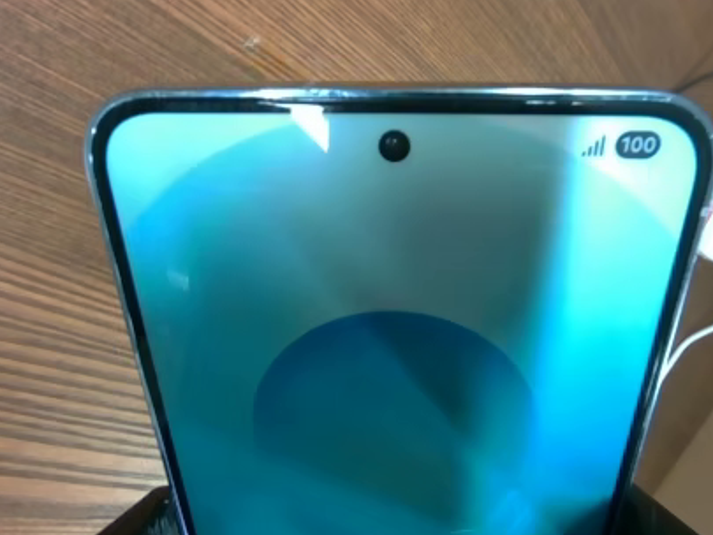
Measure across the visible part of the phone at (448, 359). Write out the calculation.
True size ~ 7.0 cm
Opposite edges: (138, 359), (659, 359)
Size in the image = 659 - 138 = 521 px
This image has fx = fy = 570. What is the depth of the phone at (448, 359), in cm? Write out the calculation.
Distance = focal length * true size / size in the image = 570 * 7.0 / 521 = 7.7 cm
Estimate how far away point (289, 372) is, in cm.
7.8
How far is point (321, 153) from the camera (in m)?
0.065
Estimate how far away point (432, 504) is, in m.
0.088
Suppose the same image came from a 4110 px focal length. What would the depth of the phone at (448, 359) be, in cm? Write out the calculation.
Distance = focal length * true size / size in the image = 4110 * 7.0 / 521 = 55.2 cm
